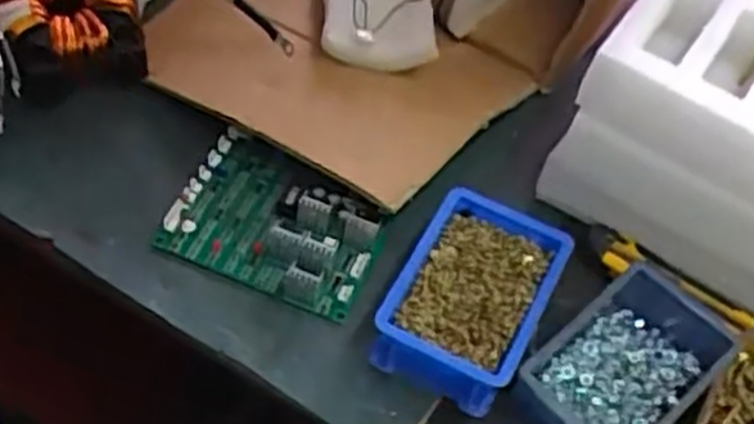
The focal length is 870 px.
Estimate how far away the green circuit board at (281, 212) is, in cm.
66.3
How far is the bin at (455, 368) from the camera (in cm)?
62.7
